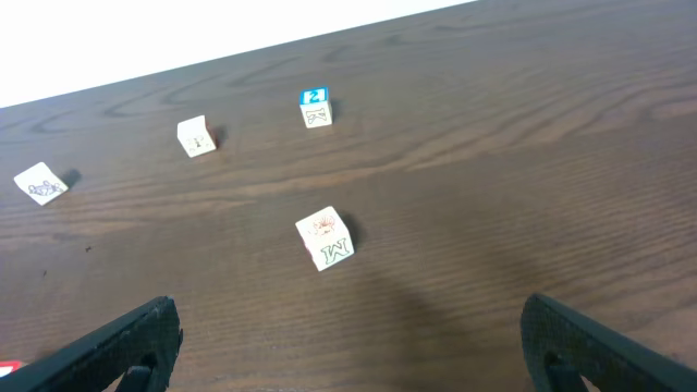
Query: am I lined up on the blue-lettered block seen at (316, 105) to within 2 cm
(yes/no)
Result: no
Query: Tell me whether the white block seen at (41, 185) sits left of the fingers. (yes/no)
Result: yes
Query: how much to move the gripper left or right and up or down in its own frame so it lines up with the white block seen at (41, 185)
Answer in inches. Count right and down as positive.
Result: -12.7, 2.9
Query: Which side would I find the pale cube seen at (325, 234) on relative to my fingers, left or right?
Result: left
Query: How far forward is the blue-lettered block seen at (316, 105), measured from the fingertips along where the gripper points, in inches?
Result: 12.0
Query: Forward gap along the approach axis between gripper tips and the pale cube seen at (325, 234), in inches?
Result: 5.7
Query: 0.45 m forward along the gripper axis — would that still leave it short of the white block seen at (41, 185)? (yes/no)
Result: no
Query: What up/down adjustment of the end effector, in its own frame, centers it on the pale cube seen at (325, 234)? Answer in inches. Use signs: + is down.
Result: 2.3
